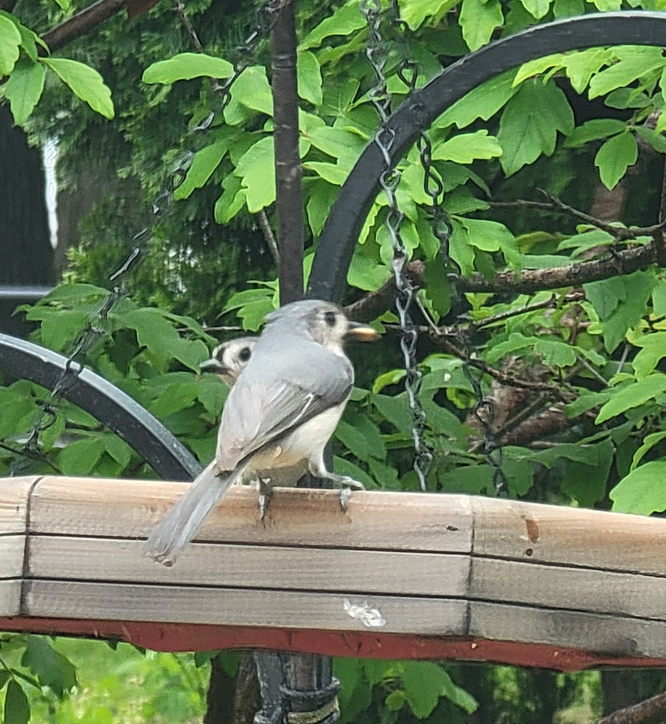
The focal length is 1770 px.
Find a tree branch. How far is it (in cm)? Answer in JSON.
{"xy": [562, 273], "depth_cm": 111.2}
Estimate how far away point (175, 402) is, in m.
1.00
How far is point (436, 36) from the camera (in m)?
1.09
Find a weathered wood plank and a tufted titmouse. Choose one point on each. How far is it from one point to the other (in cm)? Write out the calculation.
Weathered wood plank: at (246, 608), depth ≈ 68.6 cm
Tufted titmouse: at (272, 415), depth ≈ 74.7 cm
Difference in the image plane ≈ 7.4 cm
Depth difference = 74.7 − 68.6 = 6.1 cm
Distance = √(difference in the image plane² + depth difference²) = √(7.4² + 6.1²) = 9.6 cm
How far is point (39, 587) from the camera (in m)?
0.69
